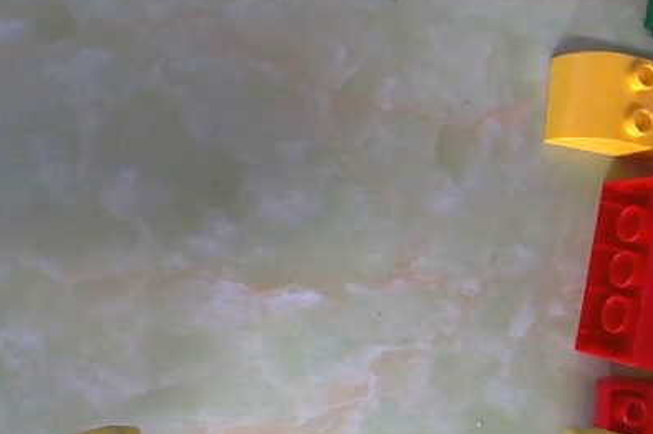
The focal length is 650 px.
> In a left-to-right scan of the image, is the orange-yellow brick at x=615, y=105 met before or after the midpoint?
after
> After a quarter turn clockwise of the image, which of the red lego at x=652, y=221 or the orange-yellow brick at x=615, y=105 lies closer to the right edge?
the orange-yellow brick
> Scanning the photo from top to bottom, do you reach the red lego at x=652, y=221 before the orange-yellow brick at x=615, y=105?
no
